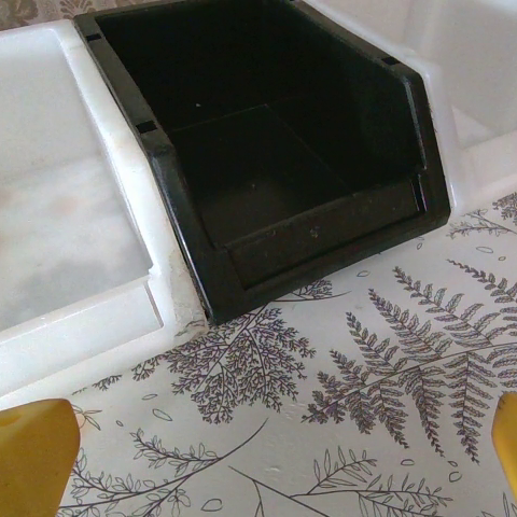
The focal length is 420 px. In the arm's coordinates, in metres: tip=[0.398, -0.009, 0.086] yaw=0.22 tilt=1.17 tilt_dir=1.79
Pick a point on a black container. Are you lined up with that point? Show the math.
Black container: at (285, 134)
Spot straight below the gripper: (286, 497)
Error right in the image ≈ 0.003 m
Error up in the image ≈ 0.216 m
Image right, in the arm's axes = (cos(yaw), sin(yaw)) = (cos(0.22), sin(0.22)) = (0.976, 0.218)
Image up, in the arm's axes = (-sin(yaw), cos(yaw)) = (-0.218, 0.976)
Move = error right * image right + error up * image up = 0.003 * (0.976, 0.218) + 0.216 * (-0.218, 0.976) = (-0.044, 0.211) m
Goal = tip + move = (0.398, -0.009) + (-0.044, 0.211) = (0.354, 0.202) m
Length of the move = sqrt((-0.044)^2 + 0.211^2) = 0.216 m
Lined up (within 0.02 m)? 0.216 >= 0.02, so no
